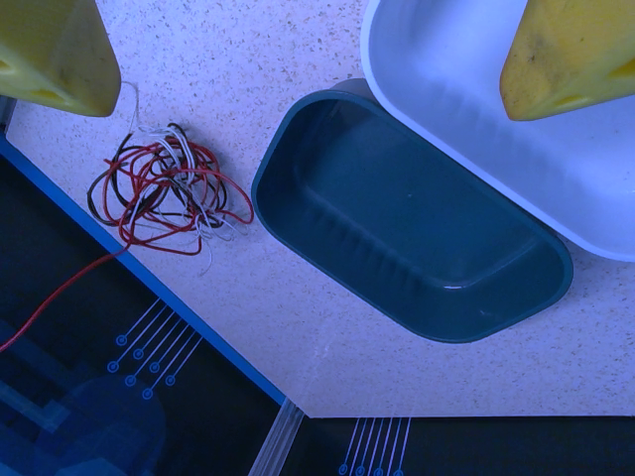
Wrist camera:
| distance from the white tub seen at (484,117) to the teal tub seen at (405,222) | 0.125 meters. |
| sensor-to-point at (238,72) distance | 0.340 meters. |
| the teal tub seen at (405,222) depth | 0.371 meters. |
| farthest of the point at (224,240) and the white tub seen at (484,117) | The point at (224,240). |
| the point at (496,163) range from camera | 0.255 meters. |
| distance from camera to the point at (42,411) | 0.539 meters. |
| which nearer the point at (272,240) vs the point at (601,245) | The point at (601,245). |
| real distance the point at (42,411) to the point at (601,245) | 0.686 meters. |
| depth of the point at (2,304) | 0.545 meters. |
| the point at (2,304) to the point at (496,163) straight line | 0.654 meters. |
